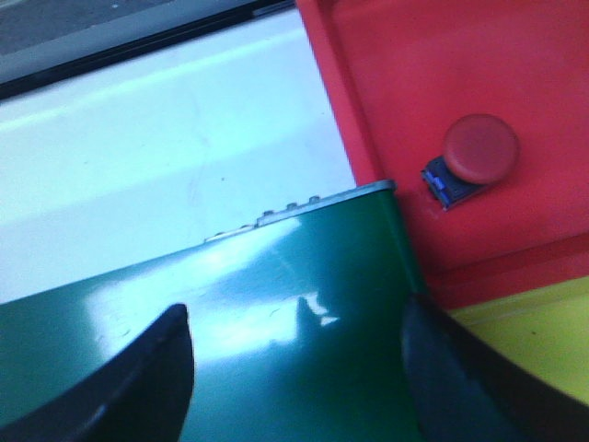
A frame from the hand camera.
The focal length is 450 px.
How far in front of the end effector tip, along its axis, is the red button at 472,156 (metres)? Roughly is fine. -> 0.13m.
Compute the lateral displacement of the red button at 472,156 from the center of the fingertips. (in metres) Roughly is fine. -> 0.09m to the right.
